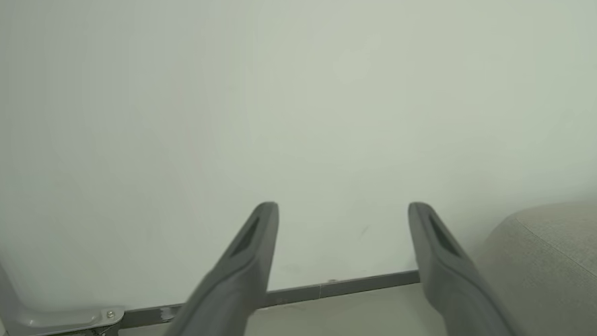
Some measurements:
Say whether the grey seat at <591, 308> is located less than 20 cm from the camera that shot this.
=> No
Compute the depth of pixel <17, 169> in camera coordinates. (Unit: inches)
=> 25.9 in.
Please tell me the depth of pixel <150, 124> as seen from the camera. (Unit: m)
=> 0.659 m from the camera.
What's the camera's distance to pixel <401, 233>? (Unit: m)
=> Estimated at 0.835 m.
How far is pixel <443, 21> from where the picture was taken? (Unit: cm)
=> Somewhere near 64.5 cm.
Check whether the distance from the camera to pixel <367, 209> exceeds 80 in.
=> No
